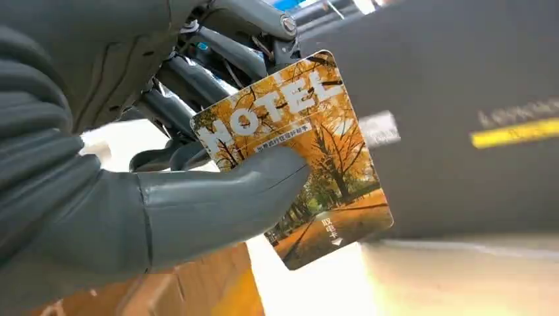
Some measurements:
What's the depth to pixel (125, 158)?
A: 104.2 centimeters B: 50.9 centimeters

B: 50.9 centimeters

